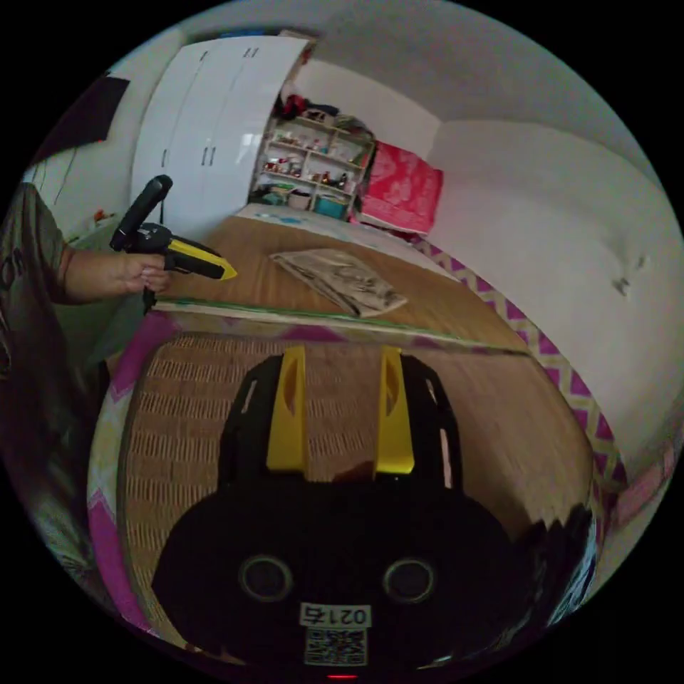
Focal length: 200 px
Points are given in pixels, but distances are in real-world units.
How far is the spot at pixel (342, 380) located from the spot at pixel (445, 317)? approximately 68.4 cm
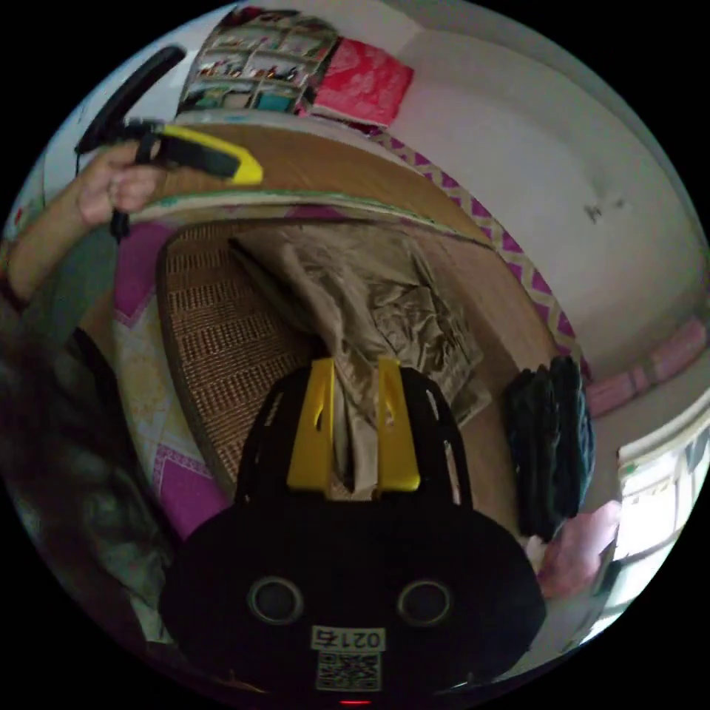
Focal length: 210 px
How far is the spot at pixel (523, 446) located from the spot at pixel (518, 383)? approximately 15.2 cm
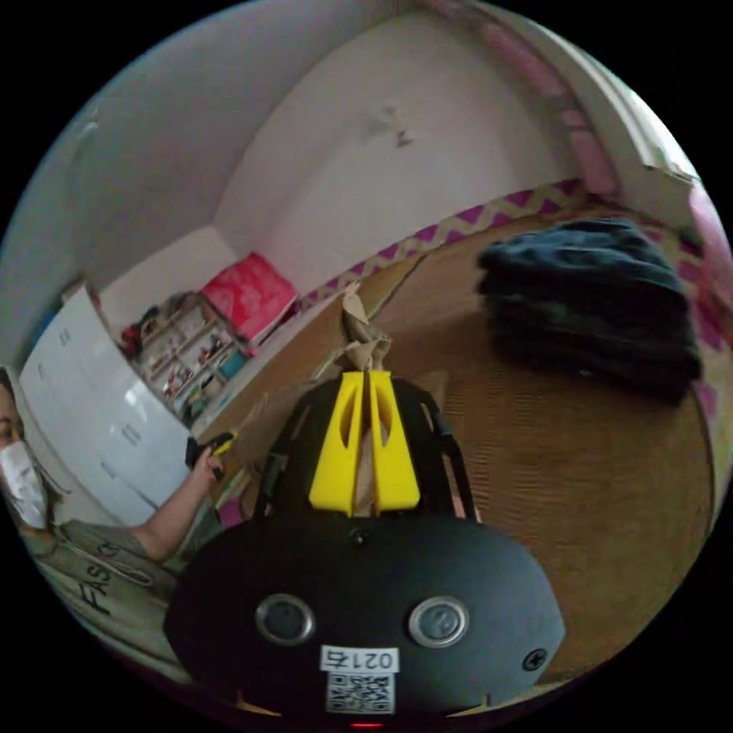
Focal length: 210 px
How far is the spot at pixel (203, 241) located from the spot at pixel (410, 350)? approximately 367.1 cm
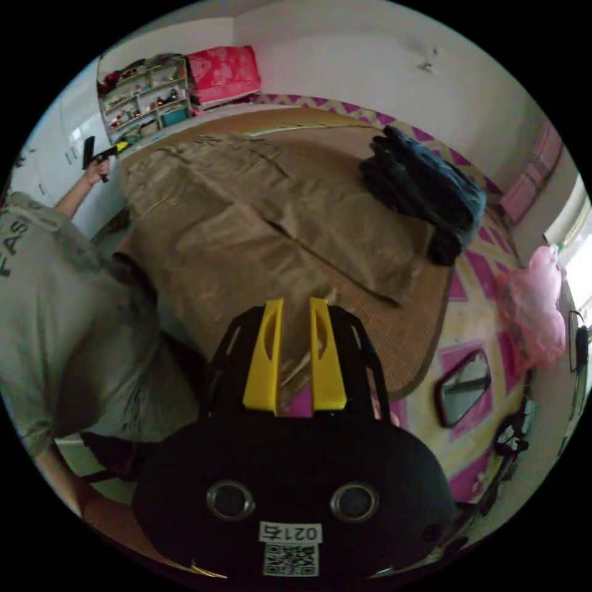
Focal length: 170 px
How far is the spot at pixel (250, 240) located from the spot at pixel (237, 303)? approximately 12.0 cm
